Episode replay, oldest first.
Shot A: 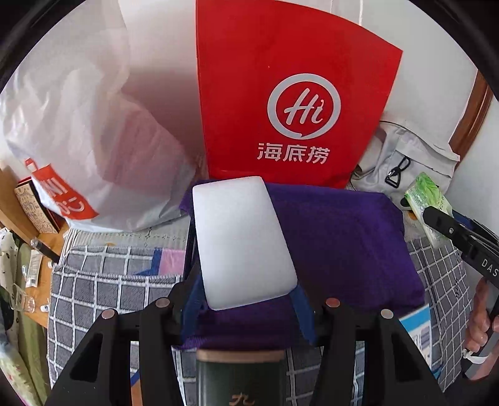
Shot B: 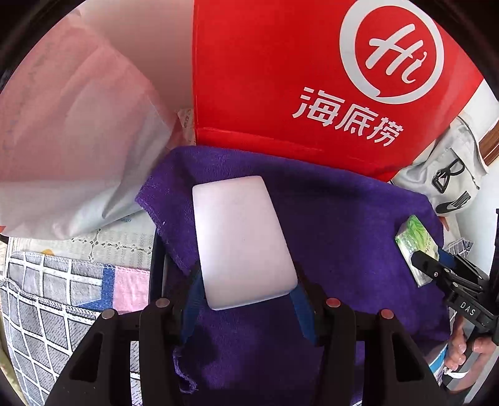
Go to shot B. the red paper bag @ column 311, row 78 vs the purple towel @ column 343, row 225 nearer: The red paper bag
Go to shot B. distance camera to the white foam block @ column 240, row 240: 4.2 inches
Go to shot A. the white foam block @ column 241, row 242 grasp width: 1.9 inches
